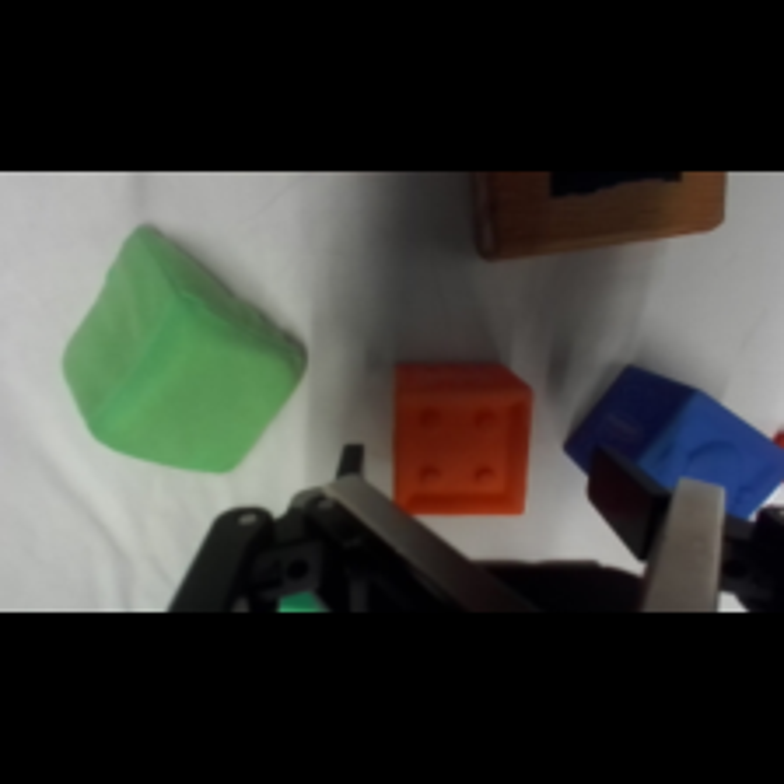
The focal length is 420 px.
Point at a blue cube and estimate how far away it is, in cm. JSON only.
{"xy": [673, 446], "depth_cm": 17.3}
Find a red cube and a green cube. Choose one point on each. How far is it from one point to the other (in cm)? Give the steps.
Red cube: pixel (460, 439), depth: about 17.4 cm
Green cube: pixel (183, 351), depth: about 16.8 cm
Difference across the image: about 11.6 cm
Depth difference = 17.4 - 16.8 = 0.6 cm
Distance = sqrt(difference across the image^2 + depth difference^2) = sqrt(11.6^2 + 0.6^2) = 11.6 cm
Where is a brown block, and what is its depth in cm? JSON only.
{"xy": [596, 211], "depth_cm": 16.3}
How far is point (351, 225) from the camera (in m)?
0.199
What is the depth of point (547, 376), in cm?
21.7
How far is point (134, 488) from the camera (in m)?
0.231
